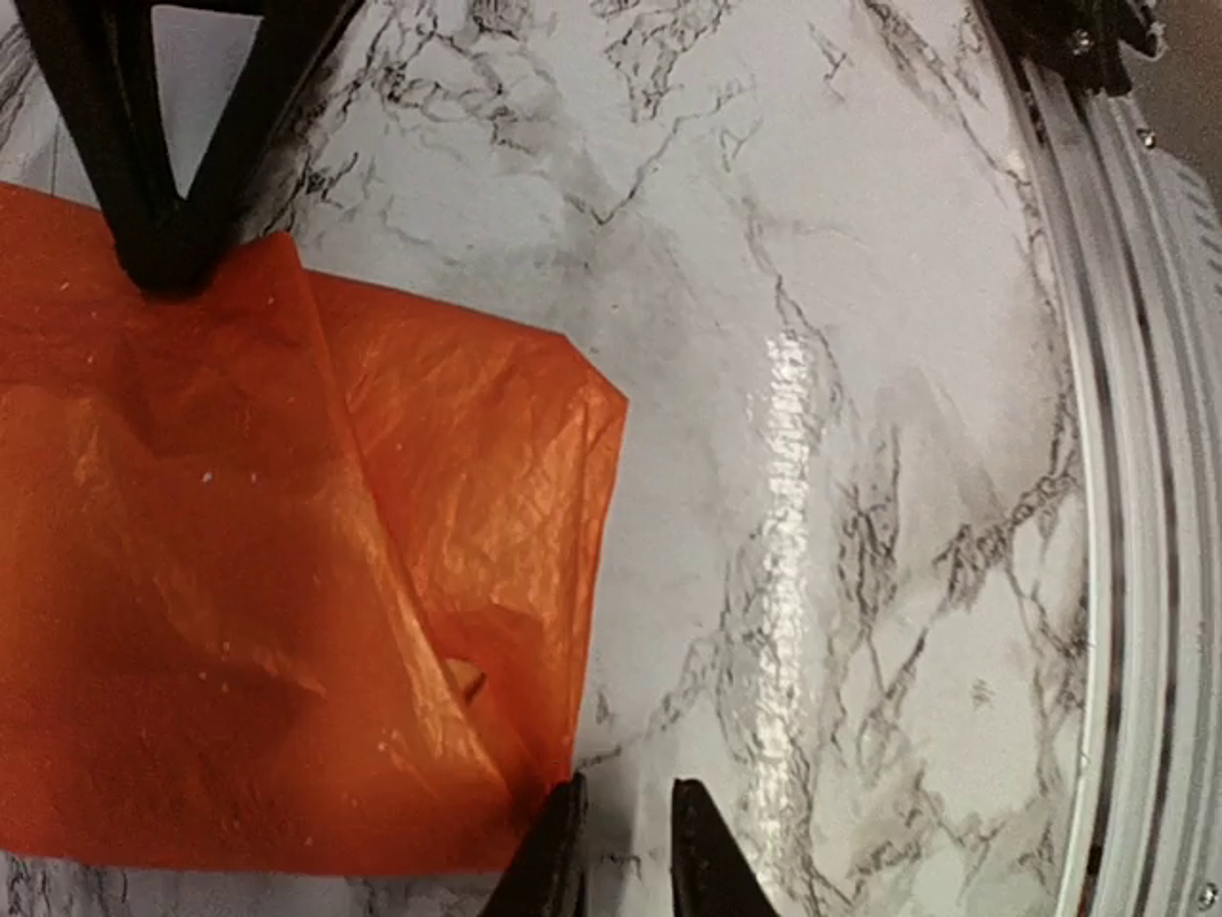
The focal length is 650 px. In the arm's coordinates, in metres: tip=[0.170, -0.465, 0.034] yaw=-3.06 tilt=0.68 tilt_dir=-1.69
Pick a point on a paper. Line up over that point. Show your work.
Paper: pixel (249, 574)
Where the gripper would land: (614, 782)
Gap right in the picture ≈ -0.061 m
Gap up in the picture ≈ 0.036 m
Picture right, in the arm's axes = (cos(yaw), sin(yaw)) = (cos(-3.06), sin(-3.06)) = (-0.997, -0.082)
Picture up, in the arm's axes = (-sin(yaw), cos(yaw)) = (0.082, -0.997)
Move = gap right × picture right + gap up × picture up = -0.061 × (-0.997, -0.082) + 0.036 × (0.082, -0.997) = (0.064, -0.031) m
New position = tip + move = (0.170, -0.465) + (0.064, -0.031) = (0.234, -0.496) m
Length of the move = √(0.064² + (-0.031)²) = 0.071 m
Lined up to begin with (within 0.02 m)? 0.071 ≥ 0.02, so no
